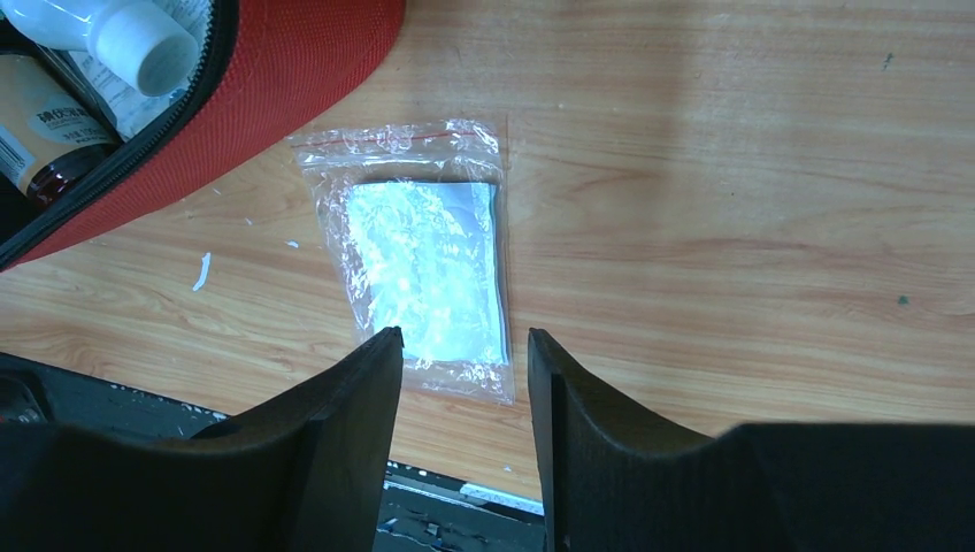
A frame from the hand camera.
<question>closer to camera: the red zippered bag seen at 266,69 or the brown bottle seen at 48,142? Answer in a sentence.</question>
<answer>Looking at the red zippered bag seen at 266,69 and the brown bottle seen at 48,142, what sits nearer the lens is the red zippered bag.</answer>
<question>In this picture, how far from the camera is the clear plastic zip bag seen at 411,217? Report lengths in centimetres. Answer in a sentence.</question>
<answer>The distance between the camera and the clear plastic zip bag seen at 411,217 comes out to 21.5 centimetres.</answer>
